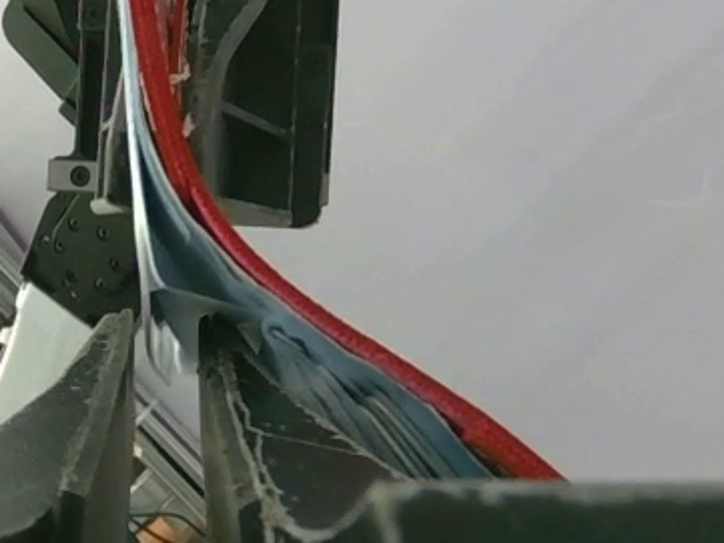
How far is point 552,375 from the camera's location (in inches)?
27.39

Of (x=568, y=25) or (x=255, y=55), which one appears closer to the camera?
(x=255, y=55)

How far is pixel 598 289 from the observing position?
665mm

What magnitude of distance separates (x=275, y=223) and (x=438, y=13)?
0.43 meters

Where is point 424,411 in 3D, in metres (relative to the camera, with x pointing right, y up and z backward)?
(0.009, -0.022, -0.145)

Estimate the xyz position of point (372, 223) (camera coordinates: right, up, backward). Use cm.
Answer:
(0.5, 3.8, -68.4)

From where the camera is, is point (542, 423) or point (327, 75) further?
point (542, 423)

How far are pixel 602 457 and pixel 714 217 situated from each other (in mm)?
200

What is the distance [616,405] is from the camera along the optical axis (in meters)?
0.69

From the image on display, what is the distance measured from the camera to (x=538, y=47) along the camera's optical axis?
0.61 metres

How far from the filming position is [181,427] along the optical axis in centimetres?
77.8

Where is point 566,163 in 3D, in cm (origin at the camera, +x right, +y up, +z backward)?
(13.6, 7.6, -63.8)

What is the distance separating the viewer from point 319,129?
23.2 centimetres

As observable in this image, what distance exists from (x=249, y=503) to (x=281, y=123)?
0.16m

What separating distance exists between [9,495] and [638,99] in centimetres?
59.7

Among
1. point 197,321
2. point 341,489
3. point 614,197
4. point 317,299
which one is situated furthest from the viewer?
point 317,299

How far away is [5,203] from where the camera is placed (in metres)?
0.76

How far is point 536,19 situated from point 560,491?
1.993 feet

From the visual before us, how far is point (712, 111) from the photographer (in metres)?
0.61

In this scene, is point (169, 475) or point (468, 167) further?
point (169, 475)

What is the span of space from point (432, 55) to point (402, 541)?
2.027 feet

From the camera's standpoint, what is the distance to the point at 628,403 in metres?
0.69

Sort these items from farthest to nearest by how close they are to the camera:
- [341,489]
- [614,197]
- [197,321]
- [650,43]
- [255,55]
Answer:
[614,197], [650,43], [255,55], [197,321], [341,489]
